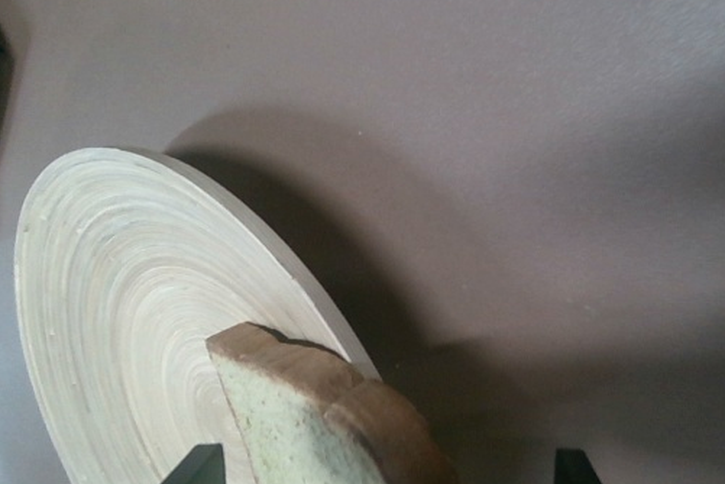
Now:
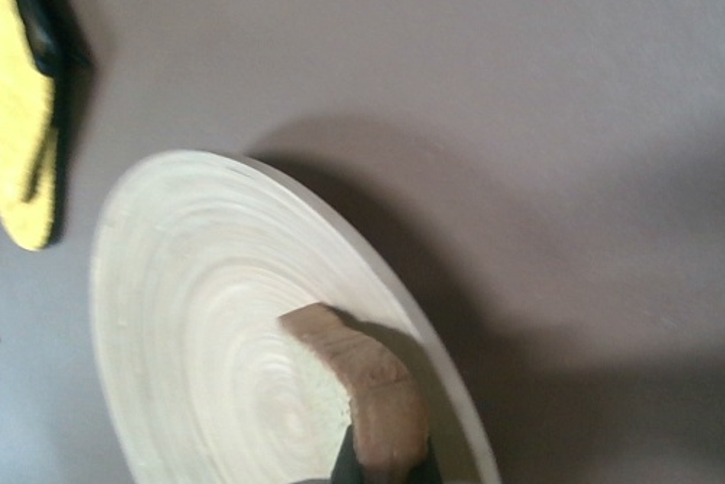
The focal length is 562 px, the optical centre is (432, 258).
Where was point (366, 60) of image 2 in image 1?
[280, 46]
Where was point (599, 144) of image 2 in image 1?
[514, 128]
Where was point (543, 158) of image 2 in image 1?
[460, 145]
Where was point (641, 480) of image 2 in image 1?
hidden
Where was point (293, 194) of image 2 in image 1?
[203, 191]
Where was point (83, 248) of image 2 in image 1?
[10, 250]
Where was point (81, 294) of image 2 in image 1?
[14, 300]
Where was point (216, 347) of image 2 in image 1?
[150, 350]
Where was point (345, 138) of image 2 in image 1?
[264, 129]
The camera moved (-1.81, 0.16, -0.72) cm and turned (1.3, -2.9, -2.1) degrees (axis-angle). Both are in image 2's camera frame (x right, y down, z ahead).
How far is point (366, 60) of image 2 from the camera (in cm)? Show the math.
Same point in image 1: (280, 46)
Lens distortion: small
Without the rotation = (280, 46) rotated by (-1.3, 2.9, 2.1) degrees = (319, 58)
Parallax in x = 319 - 366 = -47 px
Pixels from centre = 319 - 432 = -113 px
Depth = (focal length · move right - pixels from centre · move ahead) / parallax = (562 · (-1.81) - (-113) · (-0.72)) / (-47) = (-1017.22 - 81.36) / (-47) = -1098.58 / (-47) = 23.4 cm
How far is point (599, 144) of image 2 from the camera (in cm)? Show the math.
Same point in image 1: (514, 128)
Lens distortion: small
Without the rotation = (514, 128) rotated by (-1.3, 2.9, 2.1) degrees = (547, 144)
Parallax in x = 547 - 599 = -52 px
Pixels from centre = 547 - 432 = 115 px
Depth = (focal length · move right - pixels from centre · move ahead) / parallax = (562 · (-1.81) - 115 · (-0.72)) / (-52) = (-1017.22 - (-82.8)) / (-52) = -934.42 / (-52) = 18.0 cm
